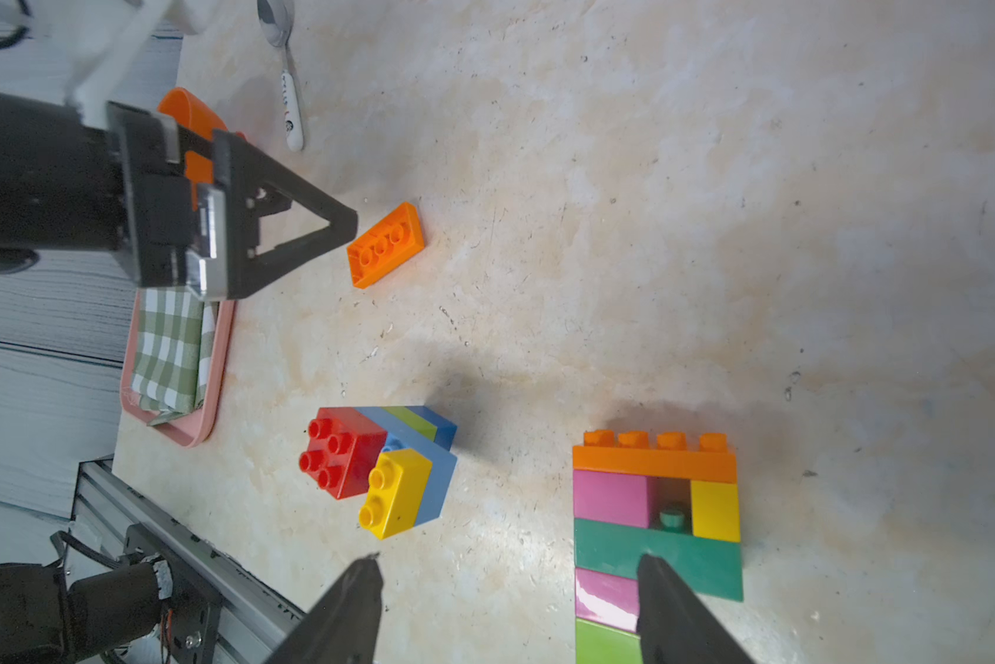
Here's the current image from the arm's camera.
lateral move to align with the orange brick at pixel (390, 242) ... Left: 85 millimeters.
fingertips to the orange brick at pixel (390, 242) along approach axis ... 209 millimeters.
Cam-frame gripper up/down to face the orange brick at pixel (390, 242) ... Up.
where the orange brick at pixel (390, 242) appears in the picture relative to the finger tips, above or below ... Above.
